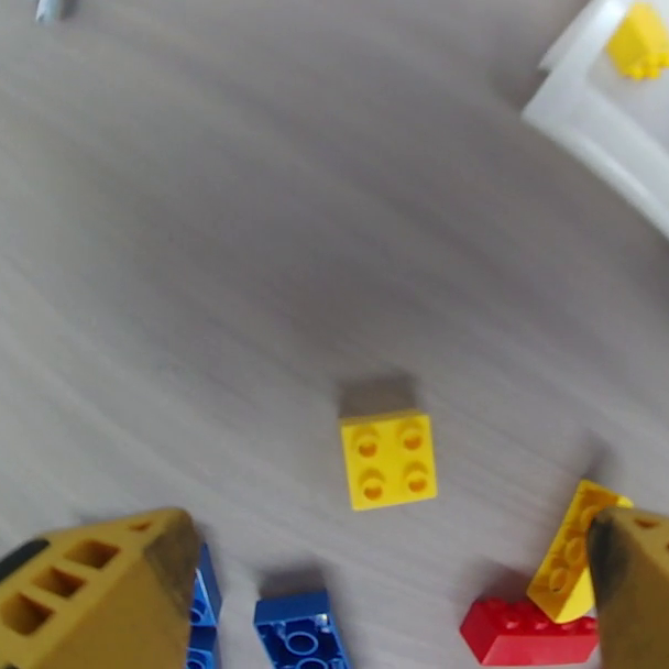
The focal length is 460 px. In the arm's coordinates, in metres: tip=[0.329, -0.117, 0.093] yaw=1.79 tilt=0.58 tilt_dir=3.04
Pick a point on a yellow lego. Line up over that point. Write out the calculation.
Yellow lego: at (387, 447)
Where the gripper would land: (349, 470)
Gap right in the image ~ 0.013 m
Gap up in the image ~ 0.008 m
Image right, in the arm's axes = (cos(yaw), sin(yaw)) = (cos(1.79), sin(1.79)) = (-0.217, 0.976)
Image up, in the arm's axes = (-sin(yaw), cos(yaw)) = (-0.976, -0.217)
Move = gap right * image right + gap up * image up = 0.013 * (-0.217, 0.976) + 0.008 * (-0.976, -0.217) = (-0.011, 0.011) m
Target = tip + move = (0.329, -0.117) + (-0.011, 0.011) = (0.318, -0.106) m
Distance to move = sqrt((-0.011)**2 + 0.011**2) = 0.016 m
Already lined up (within 0.02 m)? 0.016 < 0.02, so yes
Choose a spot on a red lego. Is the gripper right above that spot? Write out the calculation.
Red lego: at (506, 635)
Where the gripper would land: (349, 470)
Gap right in the image ~ 0.063 m
Gap up in the image ~ -0.080 m
Image right, in the arm's axes = (cos(yaw), sin(yaw)) = (cos(1.79), sin(1.79)) = (-0.217, 0.976)
Image up, in the arm's axes = (-sin(yaw), cos(yaw)) = (-0.976, -0.217)
Move = gap right * image right + gap up * image up = 0.063 * (-0.217, 0.976) + (-0.080) * (-0.976, -0.217) = (0.064, 0.079) m
Target = tip + move = (0.329, -0.117) + (0.064, 0.079) = (0.393, -0.038) m
Distance to move = sqrt(0.064**2 + 0.079**2) = 0.102 m
Lined up (within 0.02 m)? 0.102 >= 0.02, so no
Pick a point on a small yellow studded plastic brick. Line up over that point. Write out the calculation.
Small yellow studded plastic brick: at (642, 47)
Where the gripper would land: (349, 470)
Gap right in the image ~ 0.148 m
Gap up in the image ~ 0.201 m
Image right, in the arm's axes = (cos(yaw), sin(yaw)) = (cos(1.79), sin(1.79)) = (-0.217, 0.976)
Image up, in the arm's axes = (-sin(yaw), cos(yaw)) = (-0.976, -0.217)
Move = gap right * image right + gap up * image up = 0.148 * (-0.217, 0.976) + 0.201 * (-0.976, -0.217) = (-0.228, 0.101) m
Target = tip + move = (0.329, -0.117) + (-0.228, 0.101) = (0.101, -0.016) m
Distance to move = sqrt((-0.228)**2 + 0.101**2) = 0.249 m
Already lined up (within 0.02 m)? 0.249 >= 0.02, so no
